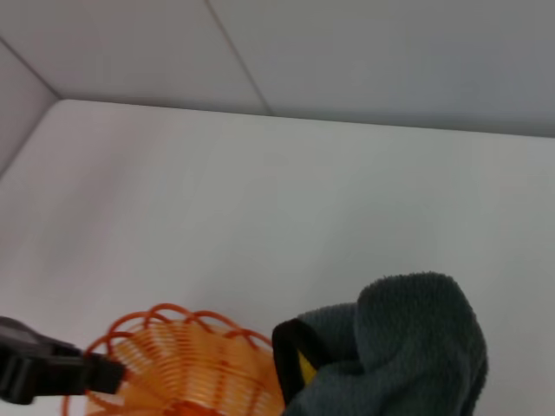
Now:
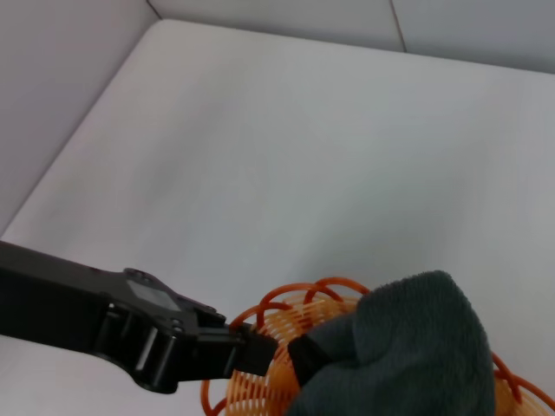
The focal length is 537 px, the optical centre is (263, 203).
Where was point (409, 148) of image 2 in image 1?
[273, 196]
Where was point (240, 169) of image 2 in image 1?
[131, 228]
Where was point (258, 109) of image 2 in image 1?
[147, 173]
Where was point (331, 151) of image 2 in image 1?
[210, 204]
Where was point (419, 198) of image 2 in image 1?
[281, 237]
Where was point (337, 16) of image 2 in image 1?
[213, 89]
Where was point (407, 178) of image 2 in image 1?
[271, 222]
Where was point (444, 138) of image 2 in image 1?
[300, 185]
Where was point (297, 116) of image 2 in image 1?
[180, 176]
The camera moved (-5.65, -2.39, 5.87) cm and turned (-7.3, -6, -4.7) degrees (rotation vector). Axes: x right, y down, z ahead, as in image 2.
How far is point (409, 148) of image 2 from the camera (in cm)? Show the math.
Match in image 1: (273, 196)
Lens distortion: small
Without the rotation = (273, 196) rotated by (7.3, 6, 4.7) degrees = (333, 130)
Shift in x = 333 - 409 = -76 px
Pixels from centre = 333 - 263 = 70 px
Depth = (focal length * move right - pixels from centre * move ahead) / shift = (537 * (-5.65) - 70 * 5.87) / (-76) = (-3034.05 - 410.9) / (-76) = -3444.95 / (-76) = 45.3 cm
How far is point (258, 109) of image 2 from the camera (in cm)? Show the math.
Match in image 1: (147, 173)
Lens distortion: small
Without the rotation = (147, 173) rotated by (7.3, 6, 4.7) degrees = (209, 97)
Shift in x = 209 - 258 = -49 px
Pixels from centre = 209 - 263 = -54 px
Depth = (focal length * move right - pixels from centre * move ahead) / shift = (537 * (-5.65) - (-54) * 5.87) / (-49) = (-3034.05 - (-316.98)) / (-49) = -2717.07 / (-49) = 55.5 cm
